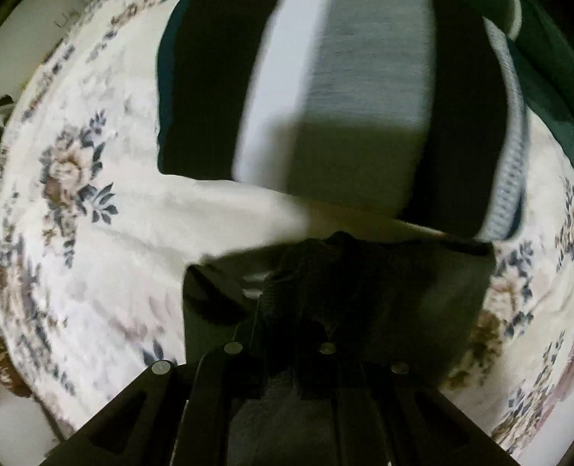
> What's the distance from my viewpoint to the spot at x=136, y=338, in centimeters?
Roughly 21.3 cm from the viewpoint.
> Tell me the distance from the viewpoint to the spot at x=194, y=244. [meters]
The camera is 0.219 m from the spot at x=194, y=244.
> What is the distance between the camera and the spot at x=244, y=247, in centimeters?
Its depth is about 21.8 cm.
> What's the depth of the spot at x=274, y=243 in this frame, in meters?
Roughly 0.217 m.
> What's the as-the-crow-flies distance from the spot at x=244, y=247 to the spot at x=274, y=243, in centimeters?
About 2.9 cm.
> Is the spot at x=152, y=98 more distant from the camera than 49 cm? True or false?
false
